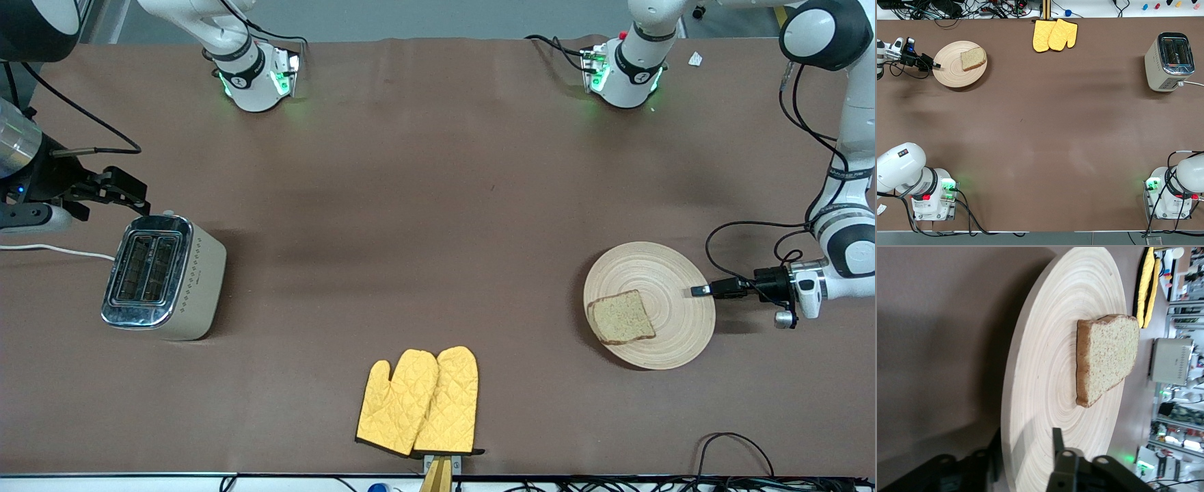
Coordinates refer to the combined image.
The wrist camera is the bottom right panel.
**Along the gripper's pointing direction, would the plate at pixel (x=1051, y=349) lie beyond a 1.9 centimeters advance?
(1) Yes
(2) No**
1

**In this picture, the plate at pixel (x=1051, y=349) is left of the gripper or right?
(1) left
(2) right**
2

